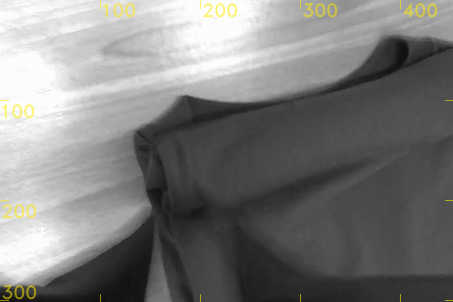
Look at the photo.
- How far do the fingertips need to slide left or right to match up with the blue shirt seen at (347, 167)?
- Right: 8.5 cm
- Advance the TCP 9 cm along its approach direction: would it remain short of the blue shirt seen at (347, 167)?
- Nope
